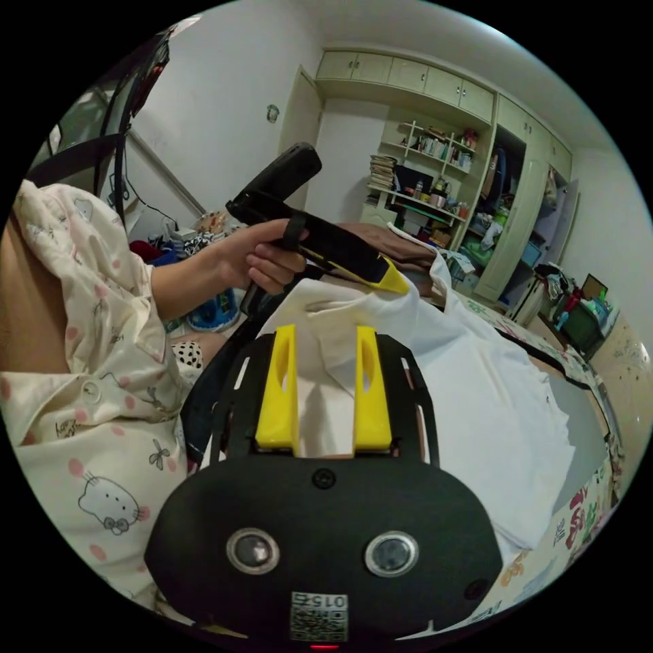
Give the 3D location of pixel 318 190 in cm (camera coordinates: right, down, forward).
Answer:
(-18.9, -295.8, 341.6)

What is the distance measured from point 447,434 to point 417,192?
371.8cm

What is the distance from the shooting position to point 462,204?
244.9 centimetres

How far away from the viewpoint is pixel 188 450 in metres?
0.217

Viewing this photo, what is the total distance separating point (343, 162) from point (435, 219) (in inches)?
84.08

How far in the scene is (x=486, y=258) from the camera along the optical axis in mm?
2663

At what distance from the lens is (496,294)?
2932mm

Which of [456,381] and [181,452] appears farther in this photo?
[456,381]

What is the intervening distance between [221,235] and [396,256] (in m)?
1.443

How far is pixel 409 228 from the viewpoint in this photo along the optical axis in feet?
10.312

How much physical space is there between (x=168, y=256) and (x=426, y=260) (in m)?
1.590

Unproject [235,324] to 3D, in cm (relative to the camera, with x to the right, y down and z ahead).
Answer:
(-71.8, -5.6, 139.2)

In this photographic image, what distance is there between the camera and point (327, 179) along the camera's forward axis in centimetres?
323.6

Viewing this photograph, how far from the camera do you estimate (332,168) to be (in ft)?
10.120

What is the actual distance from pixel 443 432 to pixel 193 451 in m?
0.451

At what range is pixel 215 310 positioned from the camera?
1215mm

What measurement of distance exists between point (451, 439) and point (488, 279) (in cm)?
397.1

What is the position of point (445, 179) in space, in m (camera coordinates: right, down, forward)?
(2.306, -2.988, 2.641)

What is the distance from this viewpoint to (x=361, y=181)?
3.102 meters
